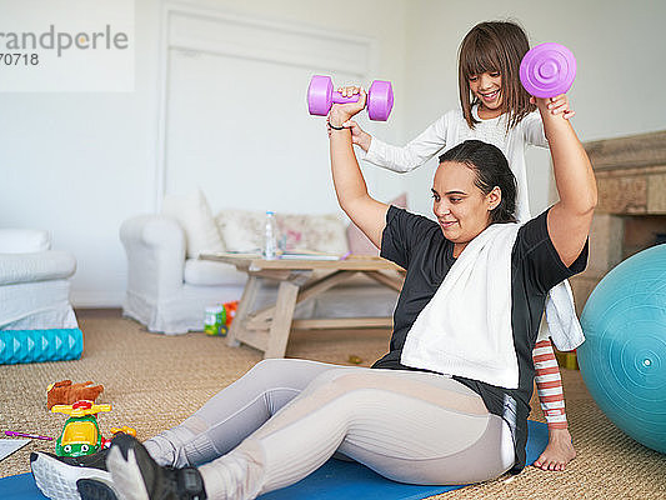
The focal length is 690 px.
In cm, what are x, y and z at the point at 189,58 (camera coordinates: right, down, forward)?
(-108, -144, 518)

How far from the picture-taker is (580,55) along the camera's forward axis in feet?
13.7

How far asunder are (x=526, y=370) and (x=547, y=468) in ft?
1.21

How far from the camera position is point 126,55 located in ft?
16.1

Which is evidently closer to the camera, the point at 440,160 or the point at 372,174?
the point at 440,160

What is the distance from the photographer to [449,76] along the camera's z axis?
5.41 metres

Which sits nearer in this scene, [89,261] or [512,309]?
[512,309]

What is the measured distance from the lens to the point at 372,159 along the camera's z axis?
6.31ft

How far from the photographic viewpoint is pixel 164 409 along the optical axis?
2171 mm

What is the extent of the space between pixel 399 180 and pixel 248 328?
117 inches

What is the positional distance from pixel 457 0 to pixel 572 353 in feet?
10.5

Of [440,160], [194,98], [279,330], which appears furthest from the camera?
[194,98]

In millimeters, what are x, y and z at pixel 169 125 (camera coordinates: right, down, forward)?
(-1219, -926, 5120)

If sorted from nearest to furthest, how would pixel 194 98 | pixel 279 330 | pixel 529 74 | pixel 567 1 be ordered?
pixel 529 74, pixel 279 330, pixel 567 1, pixel 194 98

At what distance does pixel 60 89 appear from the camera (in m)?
4.74

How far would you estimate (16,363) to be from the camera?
286 cm

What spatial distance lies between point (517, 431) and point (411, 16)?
5.09 meters

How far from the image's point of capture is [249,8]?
5310 mm

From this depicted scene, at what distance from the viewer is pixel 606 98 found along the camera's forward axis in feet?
13.1

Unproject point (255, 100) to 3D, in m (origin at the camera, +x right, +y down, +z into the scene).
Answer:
(-0.61, -1.18, 5.43)

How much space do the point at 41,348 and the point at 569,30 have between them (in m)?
3.51

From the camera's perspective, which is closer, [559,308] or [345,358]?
[559,308]

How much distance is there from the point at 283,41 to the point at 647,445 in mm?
4435
